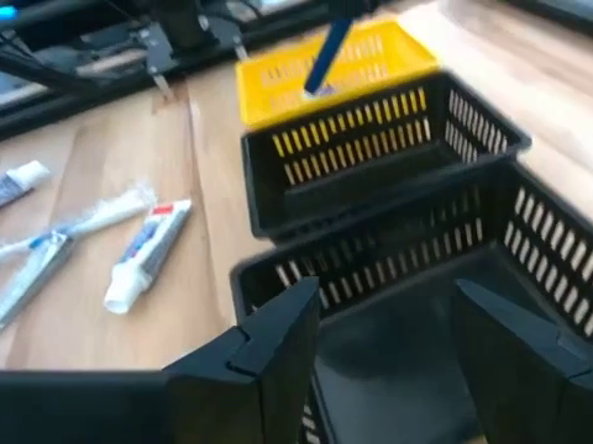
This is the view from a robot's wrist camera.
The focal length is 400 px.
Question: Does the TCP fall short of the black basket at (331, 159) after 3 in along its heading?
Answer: yep

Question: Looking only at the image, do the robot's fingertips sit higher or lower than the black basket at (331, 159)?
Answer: In the image, the robot's fingertips appear lower than the black basket at (331, 159).

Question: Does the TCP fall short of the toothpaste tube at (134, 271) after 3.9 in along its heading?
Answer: yep

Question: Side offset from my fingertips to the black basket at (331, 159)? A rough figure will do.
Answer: The lateral offset of the black basket at (331, 159) from the gripper fingertips is 3 cm left.

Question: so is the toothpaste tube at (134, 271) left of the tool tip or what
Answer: yep

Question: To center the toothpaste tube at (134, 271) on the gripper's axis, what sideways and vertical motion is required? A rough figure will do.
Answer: In the tool frame, pointing the fingers straight at the toothpaste tube at (134, 271) calls for a shift of 15 cm left and 6 cm down.

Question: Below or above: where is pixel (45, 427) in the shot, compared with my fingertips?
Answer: In the shot, pixel (45, 427) is below the fingertips.

